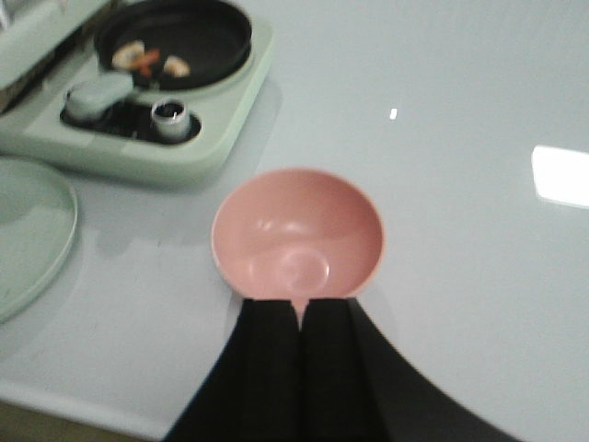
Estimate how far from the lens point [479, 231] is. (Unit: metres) 0.428
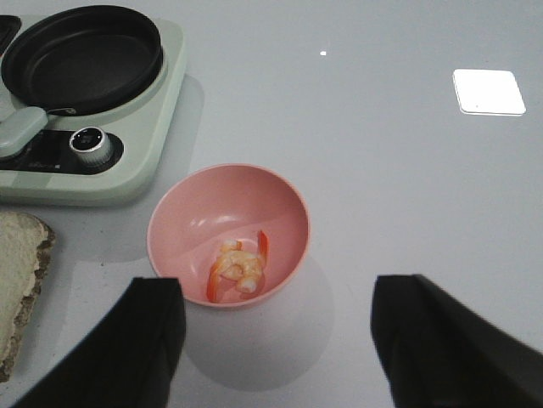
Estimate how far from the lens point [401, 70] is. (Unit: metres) 0.540
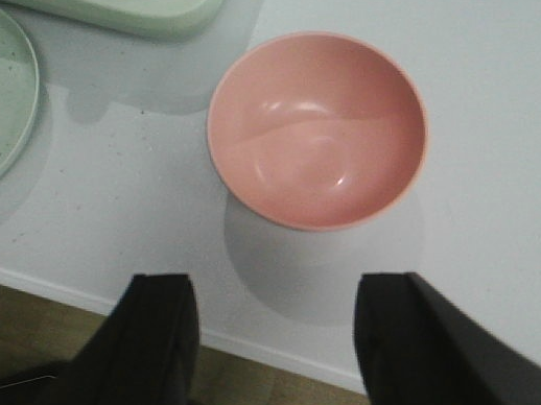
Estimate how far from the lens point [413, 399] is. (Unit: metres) 0.081
